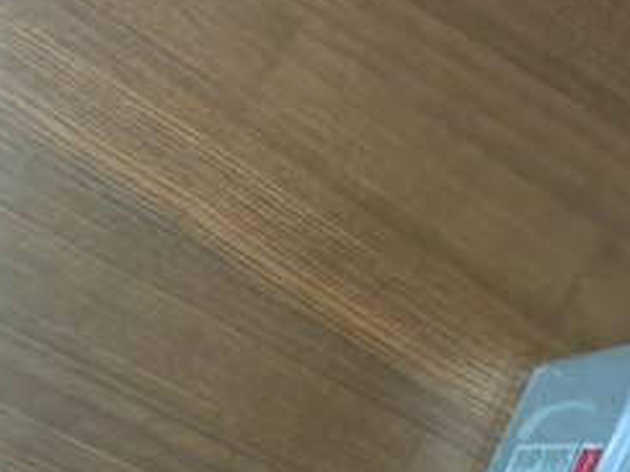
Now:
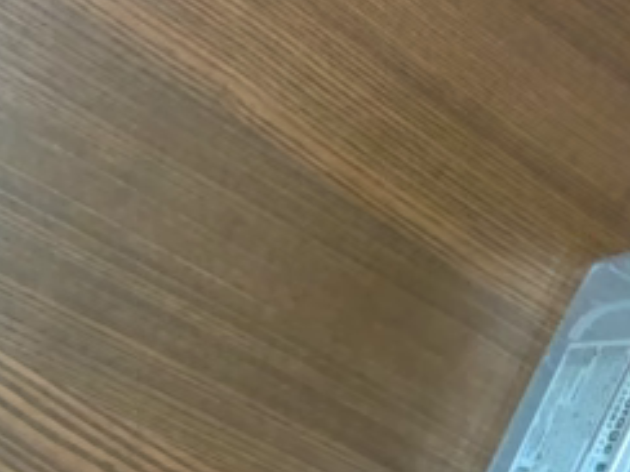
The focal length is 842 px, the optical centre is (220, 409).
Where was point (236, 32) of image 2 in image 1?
[193, 161]
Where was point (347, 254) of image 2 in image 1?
[303, 363]
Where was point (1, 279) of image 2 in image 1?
out of view
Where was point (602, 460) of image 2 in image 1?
out of view
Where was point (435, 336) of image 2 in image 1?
[389, 438]
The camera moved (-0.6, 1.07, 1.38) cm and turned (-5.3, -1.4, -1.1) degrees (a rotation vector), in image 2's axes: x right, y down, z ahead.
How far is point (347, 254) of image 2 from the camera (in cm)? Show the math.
Match in image 1: (303, 363)
Lens distortion: small
Without the rotation = (303, 363) rotated by (5.3, 1.4, 1.1) degrees = (326, 286)
Disparity in y = 286 - 254 = 32 px
Pixels from centre = 286 - 409 = -123 px
Depth = (focal length × move down - pixels from centre × move ahead) / disparity = (842 × 1.07 - (-123) × 1.38) / 32 = (900.94 - (-169.74)) / 32 = 1070.68 / 32 = 33.5 cm
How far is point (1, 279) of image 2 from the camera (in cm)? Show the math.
Match in image 1: out of view, so can't triangulate
Depth ≈ 30.5 cm
